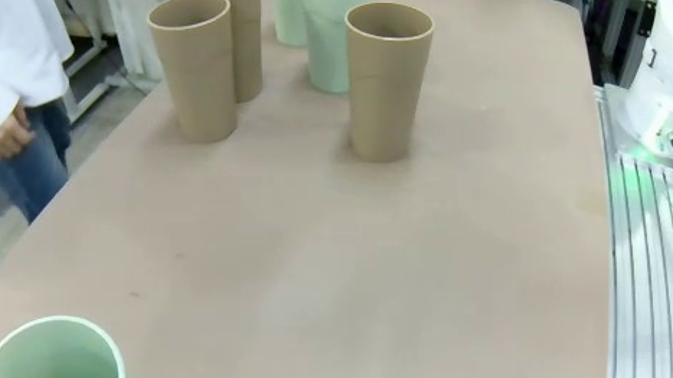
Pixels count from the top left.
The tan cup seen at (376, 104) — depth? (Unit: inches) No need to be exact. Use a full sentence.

In this image, the depth of the tan cup seen at (376, 104) is roughly 20 inches.

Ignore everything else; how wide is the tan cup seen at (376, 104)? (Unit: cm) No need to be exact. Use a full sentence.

Width-wise, the tan cup seen at (376, 104) comes in at 7 centimetres.

